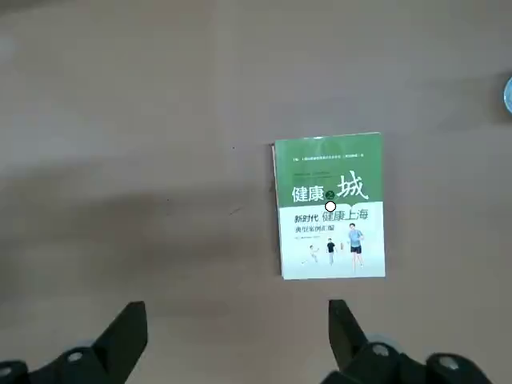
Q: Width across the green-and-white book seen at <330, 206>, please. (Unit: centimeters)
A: ~17.5 cm
